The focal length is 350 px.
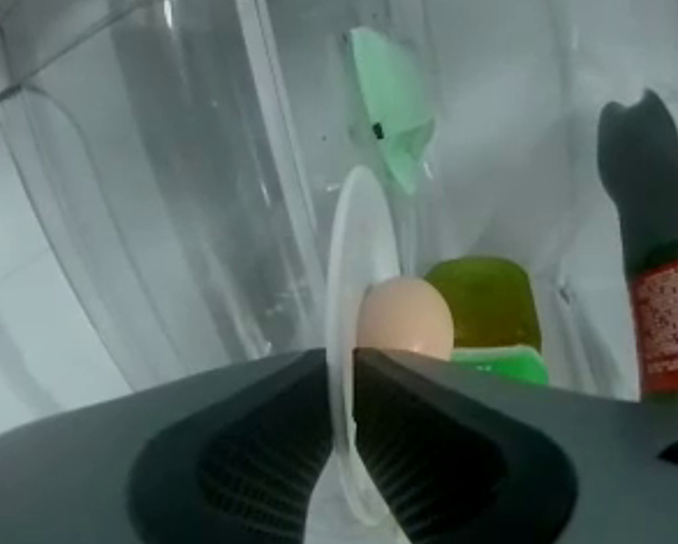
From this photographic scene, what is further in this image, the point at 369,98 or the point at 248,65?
the point at 369,98

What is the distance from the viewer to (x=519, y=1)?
0.24 metres

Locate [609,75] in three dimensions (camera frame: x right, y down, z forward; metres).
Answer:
(0.273, -0.179, 0.254)

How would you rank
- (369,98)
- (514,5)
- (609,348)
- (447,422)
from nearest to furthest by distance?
(447,422)
(369,98)
(514,5)
(609,348)

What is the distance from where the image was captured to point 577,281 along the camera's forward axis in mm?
388

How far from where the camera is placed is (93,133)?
0.11 metres

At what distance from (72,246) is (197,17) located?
132 millimetres

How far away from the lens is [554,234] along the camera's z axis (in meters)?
0.37

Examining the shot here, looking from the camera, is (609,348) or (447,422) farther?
(609,348)

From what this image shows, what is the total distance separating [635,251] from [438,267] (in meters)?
0.18

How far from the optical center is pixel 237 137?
0.341ft

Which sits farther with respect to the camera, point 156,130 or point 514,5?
point 514,5

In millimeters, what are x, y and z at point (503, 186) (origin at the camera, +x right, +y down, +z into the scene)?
(181, -88, 352)

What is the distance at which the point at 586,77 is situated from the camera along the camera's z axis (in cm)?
26.3

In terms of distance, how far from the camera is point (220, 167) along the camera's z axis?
11.1 centimetres

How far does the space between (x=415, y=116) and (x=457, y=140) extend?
0.16 meters

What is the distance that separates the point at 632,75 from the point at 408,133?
0.904 feet

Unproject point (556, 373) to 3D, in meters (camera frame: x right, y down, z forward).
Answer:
(0.205, 0.106, 0.311)

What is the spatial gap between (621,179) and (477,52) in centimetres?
18.1

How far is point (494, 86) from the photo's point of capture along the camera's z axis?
0.30 meters

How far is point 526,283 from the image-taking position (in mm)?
316

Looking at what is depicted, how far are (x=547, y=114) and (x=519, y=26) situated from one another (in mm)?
94

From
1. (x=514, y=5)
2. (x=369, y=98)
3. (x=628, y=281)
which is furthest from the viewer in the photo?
(x=514, y=5)
